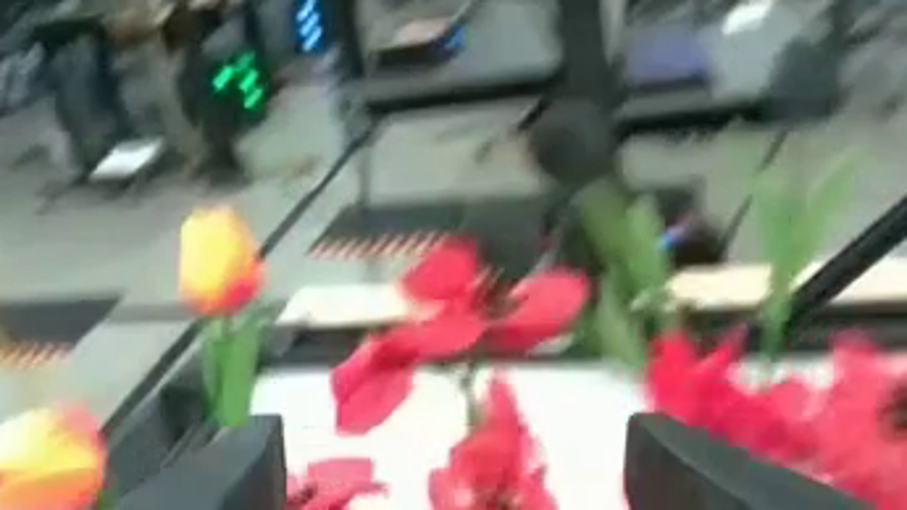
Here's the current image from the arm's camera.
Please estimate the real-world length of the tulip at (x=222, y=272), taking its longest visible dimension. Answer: 0.050 m.
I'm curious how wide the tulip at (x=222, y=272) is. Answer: 0.035 m.
